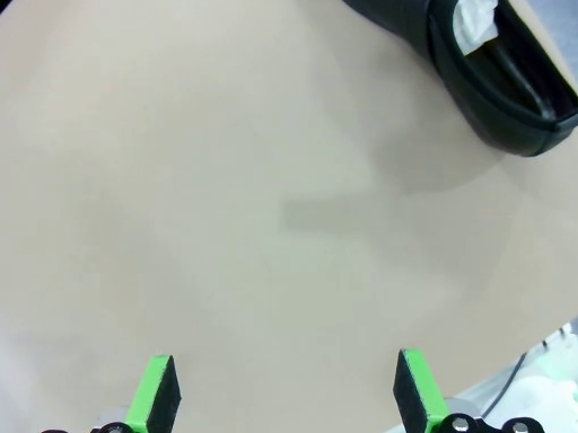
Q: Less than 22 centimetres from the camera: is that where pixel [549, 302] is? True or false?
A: false
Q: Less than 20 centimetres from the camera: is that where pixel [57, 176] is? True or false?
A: false
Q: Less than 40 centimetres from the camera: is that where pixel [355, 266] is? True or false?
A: true
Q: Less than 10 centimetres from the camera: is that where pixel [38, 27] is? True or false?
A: false
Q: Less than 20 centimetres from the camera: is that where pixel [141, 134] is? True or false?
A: false
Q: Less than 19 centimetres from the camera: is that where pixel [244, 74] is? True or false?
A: false
